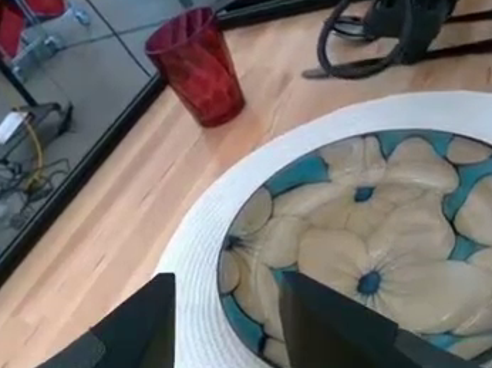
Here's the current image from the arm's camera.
The forward distance from the fingertips along the gripper's axis to the floral bowl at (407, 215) is 21.0 centimetres.
Horizontally, the floral bowl is offset from the gripper to the right.
